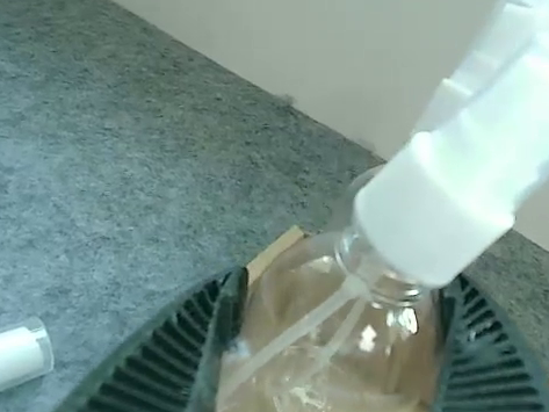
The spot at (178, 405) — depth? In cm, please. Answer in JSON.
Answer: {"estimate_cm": 8.5}
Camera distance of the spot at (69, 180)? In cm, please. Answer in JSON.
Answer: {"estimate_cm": 23.9}
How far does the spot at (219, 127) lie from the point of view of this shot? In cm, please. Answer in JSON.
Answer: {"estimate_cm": 30.7}
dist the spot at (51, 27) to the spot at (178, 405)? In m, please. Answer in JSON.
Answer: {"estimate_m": 0.317}
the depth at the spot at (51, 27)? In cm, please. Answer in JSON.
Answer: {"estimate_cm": 33.6}
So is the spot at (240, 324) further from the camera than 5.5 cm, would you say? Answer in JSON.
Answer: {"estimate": true}
